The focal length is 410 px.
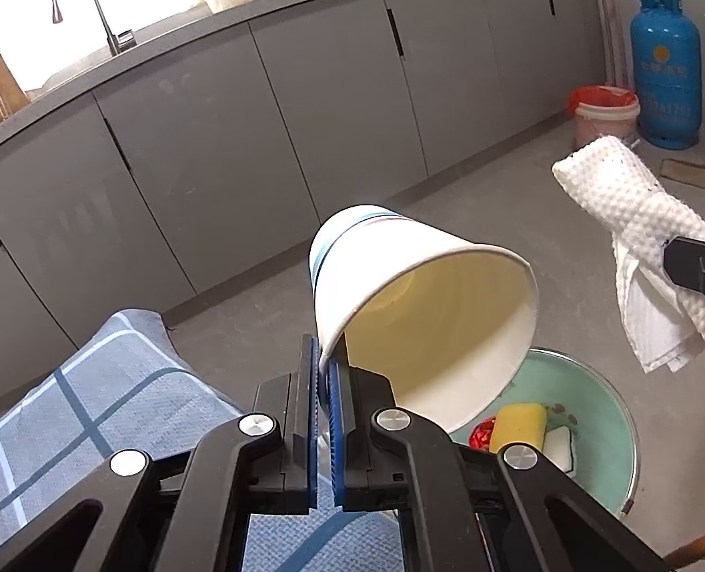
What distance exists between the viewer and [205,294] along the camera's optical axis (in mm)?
1180

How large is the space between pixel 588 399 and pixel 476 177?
3.952ft

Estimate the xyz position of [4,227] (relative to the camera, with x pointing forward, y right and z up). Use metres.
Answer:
(0.784, -0.901, 0.127)

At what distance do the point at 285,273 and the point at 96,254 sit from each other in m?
0.57

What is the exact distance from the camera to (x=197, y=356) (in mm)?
1077

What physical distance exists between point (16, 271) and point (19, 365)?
339mm

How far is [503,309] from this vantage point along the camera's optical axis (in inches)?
5.22

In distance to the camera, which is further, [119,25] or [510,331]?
[119,25]

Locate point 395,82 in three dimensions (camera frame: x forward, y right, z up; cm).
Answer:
(111.2, 13.6, 59.6)

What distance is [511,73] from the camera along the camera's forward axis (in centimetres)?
129.7

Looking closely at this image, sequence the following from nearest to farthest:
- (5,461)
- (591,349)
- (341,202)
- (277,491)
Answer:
(277,491)
(5,461)
(591,349)
(341,202)

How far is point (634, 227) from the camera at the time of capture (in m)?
0.14

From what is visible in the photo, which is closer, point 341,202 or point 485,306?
point 485,306

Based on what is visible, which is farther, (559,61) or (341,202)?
(559,61)

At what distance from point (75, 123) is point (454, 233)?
1.09 m

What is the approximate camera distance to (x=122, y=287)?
1032 millimetres

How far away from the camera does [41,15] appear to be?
0.91m

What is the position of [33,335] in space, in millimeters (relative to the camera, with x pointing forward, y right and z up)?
(954, -935, -176)

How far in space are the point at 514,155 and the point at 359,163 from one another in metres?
0.69

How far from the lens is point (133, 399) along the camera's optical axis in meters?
0.31

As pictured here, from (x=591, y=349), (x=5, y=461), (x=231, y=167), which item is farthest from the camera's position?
(x=231, y=167)

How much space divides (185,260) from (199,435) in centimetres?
91.2

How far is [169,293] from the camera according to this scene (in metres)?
1.11
